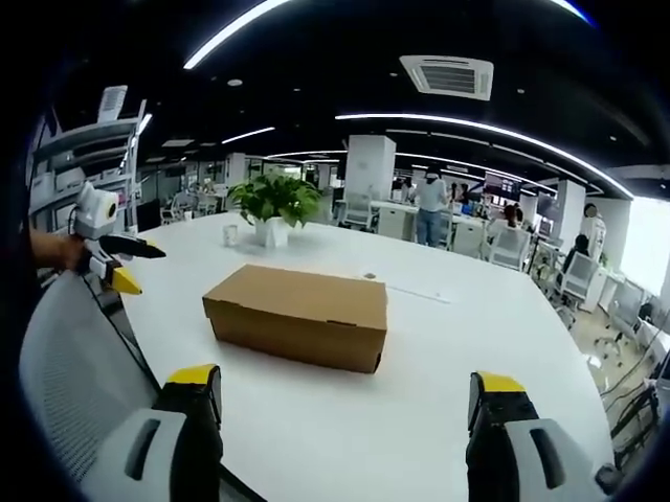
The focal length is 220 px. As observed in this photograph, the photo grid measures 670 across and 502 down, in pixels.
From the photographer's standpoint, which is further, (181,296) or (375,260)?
(375,260)

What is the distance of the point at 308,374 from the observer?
0.304m

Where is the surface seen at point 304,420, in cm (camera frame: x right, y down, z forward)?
(-5.2, 19.2, 22.7)

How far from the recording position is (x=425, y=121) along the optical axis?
3.868m

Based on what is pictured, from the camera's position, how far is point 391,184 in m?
5.496

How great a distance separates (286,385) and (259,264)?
0.503 meters

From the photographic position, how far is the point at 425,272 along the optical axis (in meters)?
0.753

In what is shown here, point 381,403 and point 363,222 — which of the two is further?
point 363,222

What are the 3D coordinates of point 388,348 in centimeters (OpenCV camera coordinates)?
(7.9, 14.5, 37.6)

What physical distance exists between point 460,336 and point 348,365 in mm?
260

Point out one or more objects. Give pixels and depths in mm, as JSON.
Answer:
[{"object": "small white cup", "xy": [229, 235], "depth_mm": 852}]

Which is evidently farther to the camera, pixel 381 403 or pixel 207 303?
pixel 207 303

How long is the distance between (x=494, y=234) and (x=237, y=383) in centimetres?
314.0

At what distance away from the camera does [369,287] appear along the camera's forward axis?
0.400 m

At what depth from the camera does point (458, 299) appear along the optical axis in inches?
22.54

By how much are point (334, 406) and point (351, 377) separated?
6.2 cm

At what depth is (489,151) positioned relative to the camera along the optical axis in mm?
4344

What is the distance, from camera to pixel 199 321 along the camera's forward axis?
37.9 centimetres
